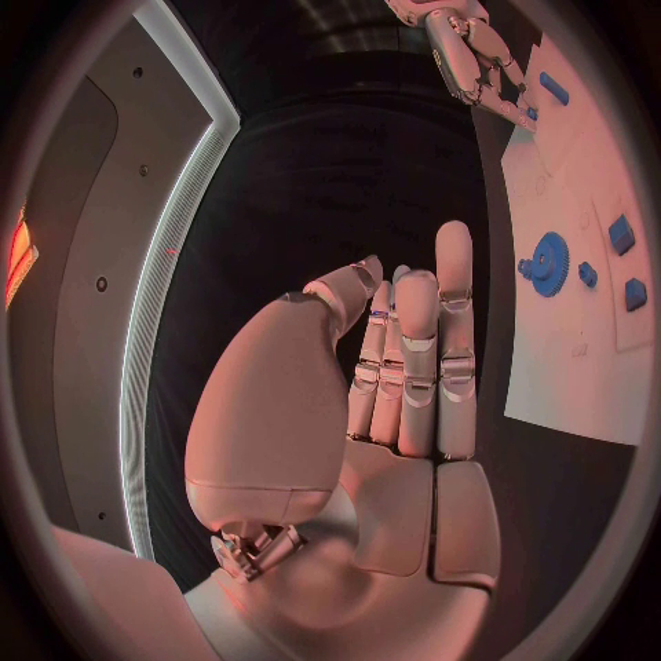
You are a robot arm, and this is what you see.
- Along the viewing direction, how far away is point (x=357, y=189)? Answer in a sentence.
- The z-distance from the camera to point (x=357, y=189) is 73.1 cm.
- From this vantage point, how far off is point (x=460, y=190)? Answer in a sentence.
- From the lens, point (x=460, y=190) is about 60.4 cm away.
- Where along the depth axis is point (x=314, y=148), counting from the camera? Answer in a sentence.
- The estimated depth of point (x=314, y=148) from the camera is 83.9 cm.
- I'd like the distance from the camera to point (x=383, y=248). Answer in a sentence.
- Point (x=383, y=248) is at a depth of 66.4 cm.
